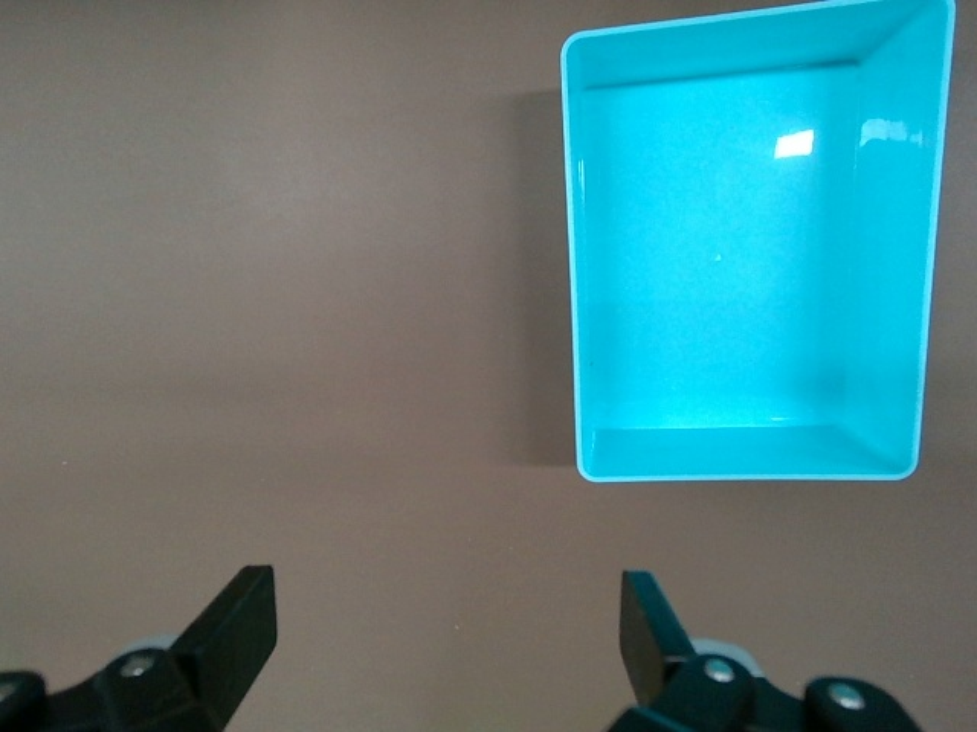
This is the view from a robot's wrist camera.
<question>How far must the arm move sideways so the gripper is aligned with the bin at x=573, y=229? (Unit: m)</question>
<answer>From here, 0.071 m right.</answer>
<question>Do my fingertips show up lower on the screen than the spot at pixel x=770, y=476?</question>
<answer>Yes.</answer>
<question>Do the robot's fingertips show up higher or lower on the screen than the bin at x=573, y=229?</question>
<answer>The robot's fingertips are lower in the camera image.</answer>
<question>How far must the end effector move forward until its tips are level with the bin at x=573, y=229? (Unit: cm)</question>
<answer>27.0 cm ahead.</answer>
